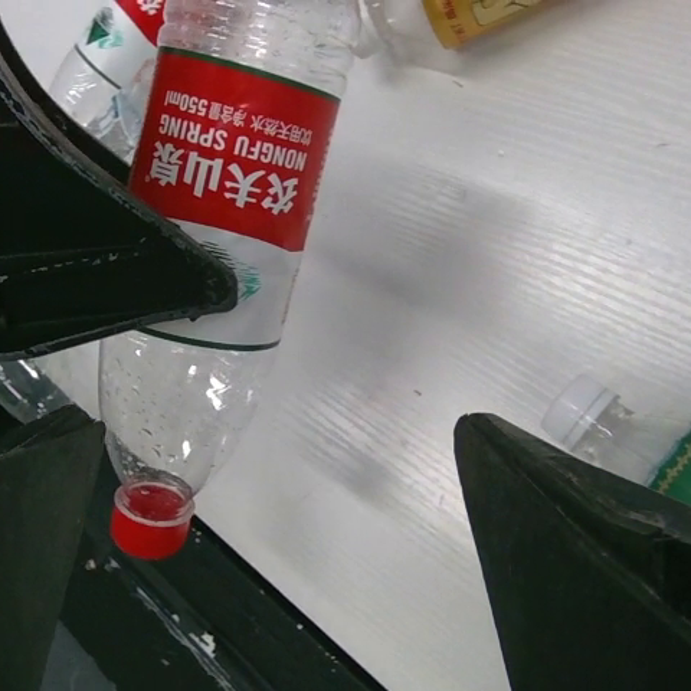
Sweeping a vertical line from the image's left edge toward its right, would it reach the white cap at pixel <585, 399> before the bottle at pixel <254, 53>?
No
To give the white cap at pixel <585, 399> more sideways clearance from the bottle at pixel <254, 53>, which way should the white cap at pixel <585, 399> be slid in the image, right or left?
Right
